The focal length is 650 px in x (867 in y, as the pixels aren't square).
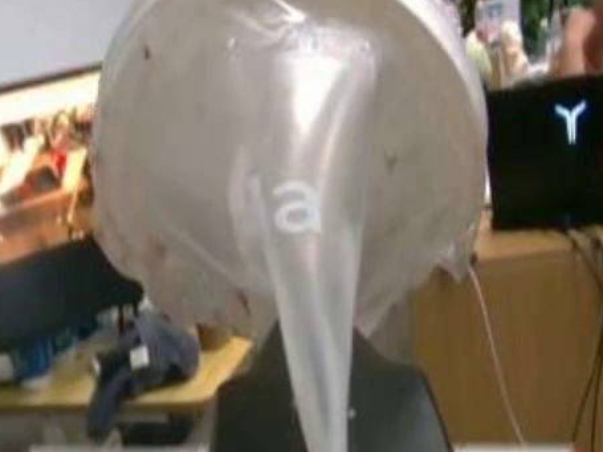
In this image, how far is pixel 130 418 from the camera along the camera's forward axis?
1116mm

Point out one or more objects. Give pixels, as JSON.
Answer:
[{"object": "held bowl", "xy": [292, 118]}]

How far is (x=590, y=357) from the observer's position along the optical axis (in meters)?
1.28

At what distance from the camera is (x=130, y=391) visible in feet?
3.78

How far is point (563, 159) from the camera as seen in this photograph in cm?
129.9

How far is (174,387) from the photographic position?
45.07 inches

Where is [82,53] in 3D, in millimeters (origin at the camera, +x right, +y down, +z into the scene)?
(-1177, -686, 3432)

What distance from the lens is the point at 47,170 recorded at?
4.024 ft

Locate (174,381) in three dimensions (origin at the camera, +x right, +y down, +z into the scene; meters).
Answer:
(-0.238, 0.217, 1.166)

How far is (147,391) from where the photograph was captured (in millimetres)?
1155

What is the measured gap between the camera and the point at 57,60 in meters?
3.25
